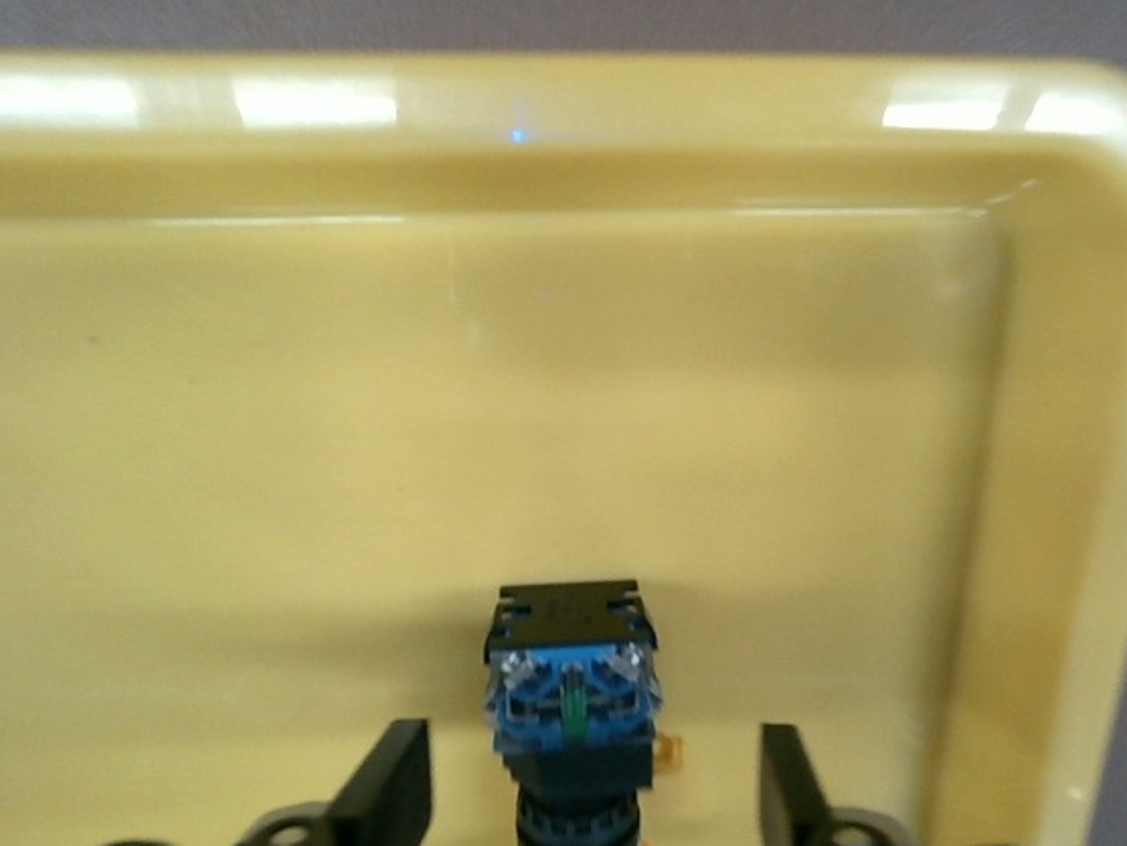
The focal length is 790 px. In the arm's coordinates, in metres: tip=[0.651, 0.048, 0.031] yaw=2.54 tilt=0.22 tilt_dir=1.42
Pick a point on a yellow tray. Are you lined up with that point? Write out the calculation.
Yellow tray: pixel (794, 343)
Where the gripper would land: (600, 749)
Gap right in the picture ≈ 0.046 m
Gap up in the picture ≈ 0.081 m
Picture right, in the arm's axes = (cos(yaw), sin(yaw)) = (cos(2.54), sin(2.54)) = (-0.824, 0.566)
Picture up, in the arm's axes = (-sin(yaw), cos(yaw)) = (-0.566, -0.824)
Move = gap right · picture right + gap up · picture up = 0.046 · (-0.824, 0.566) + 0.081 · (-0.566, -0.824) = (-0.084, -0.041) m
Goal = tip + move = (0.651, 0.048) + (-0.084, -0.041) = (0.567, 0.007) m
Length of the move = √((-0.084)² + (-0.041)²) = 0.093 m
Lined up (within 0.02 m)? 0.093 ≥ 0.02, so no
